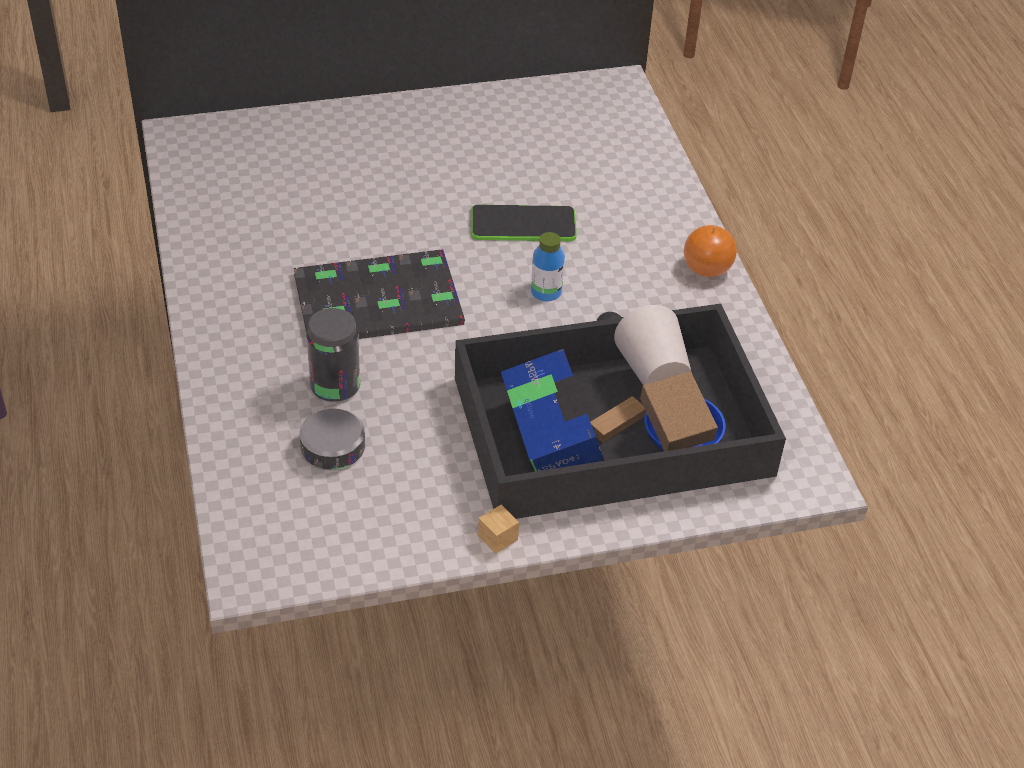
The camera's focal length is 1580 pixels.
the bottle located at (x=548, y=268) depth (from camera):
2.3 meters
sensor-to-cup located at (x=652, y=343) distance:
2.1 meters
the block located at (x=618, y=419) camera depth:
2.1 meters
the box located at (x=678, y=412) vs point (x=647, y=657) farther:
point (x=647, y=657)
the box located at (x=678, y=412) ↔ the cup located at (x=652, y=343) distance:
0.1 meters
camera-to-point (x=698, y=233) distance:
2.3 meters
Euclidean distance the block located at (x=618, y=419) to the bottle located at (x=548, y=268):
0.3 meters
